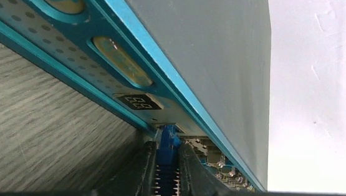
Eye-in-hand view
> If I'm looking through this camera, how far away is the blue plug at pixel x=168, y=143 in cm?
13.0
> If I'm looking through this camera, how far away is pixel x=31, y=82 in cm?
8.5
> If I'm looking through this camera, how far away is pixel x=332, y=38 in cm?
54.2
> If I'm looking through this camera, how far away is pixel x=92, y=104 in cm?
11.1
